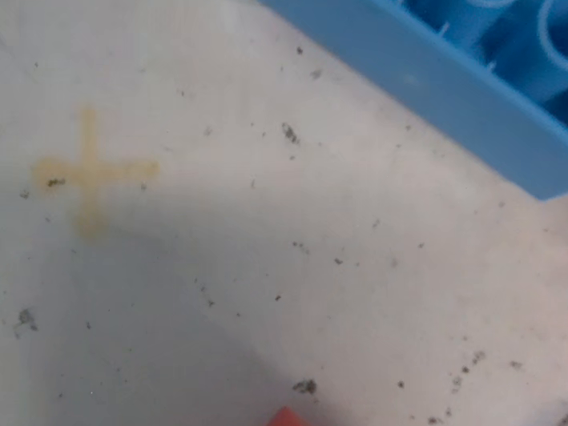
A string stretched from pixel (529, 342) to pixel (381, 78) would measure 0.053 metres.
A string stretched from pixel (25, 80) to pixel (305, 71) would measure 0.053 metres.
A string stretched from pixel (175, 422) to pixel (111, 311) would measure 0.023 metres.
